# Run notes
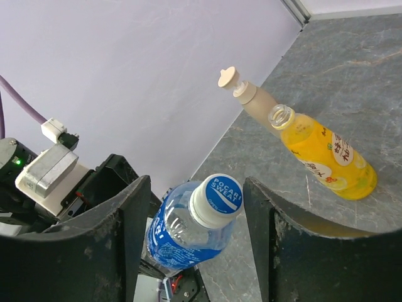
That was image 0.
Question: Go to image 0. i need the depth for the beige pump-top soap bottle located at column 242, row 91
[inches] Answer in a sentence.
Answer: The range from the camera to the beige pump-top soap bottle located at column 242, row 91 is 19.6 inches.

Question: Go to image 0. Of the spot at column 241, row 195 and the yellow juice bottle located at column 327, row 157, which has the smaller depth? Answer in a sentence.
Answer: Depth-wise, of the spot at column 241, row 195 and the yellow juice bottle located at column 327, row 157, the nearer is the spot at column 241, row 195.

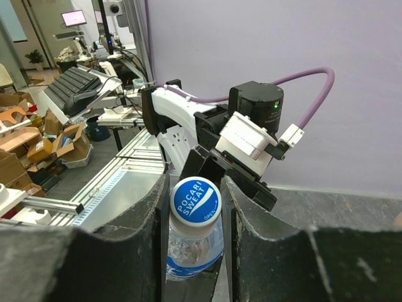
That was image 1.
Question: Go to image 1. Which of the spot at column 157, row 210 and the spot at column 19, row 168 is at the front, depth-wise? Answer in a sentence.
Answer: Weighing the spot at column 157, row 210 against the spot at column 19, row 168 for camera distance, the nearer is the spot at column 157, row 210.

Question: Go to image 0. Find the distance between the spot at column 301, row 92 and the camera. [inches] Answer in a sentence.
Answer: From where the picture was taken, the spot at column 301, row 92 is about 23.7 inches away.

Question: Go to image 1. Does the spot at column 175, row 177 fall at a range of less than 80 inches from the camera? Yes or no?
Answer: yes

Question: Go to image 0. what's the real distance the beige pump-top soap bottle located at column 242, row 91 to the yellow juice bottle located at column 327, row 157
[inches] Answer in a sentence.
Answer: Going straight from the beige pump-top soap bottle located at column 242, row 91 to the yellow juice bottle located at column 327, row 157 covers 9.3 inches.

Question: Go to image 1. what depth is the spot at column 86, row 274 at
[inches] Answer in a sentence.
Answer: Along the camera's viewing axis, the spot at column 86, row 274 is 1.2 inches out.

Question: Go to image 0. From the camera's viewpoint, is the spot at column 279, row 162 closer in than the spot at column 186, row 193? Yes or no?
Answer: no

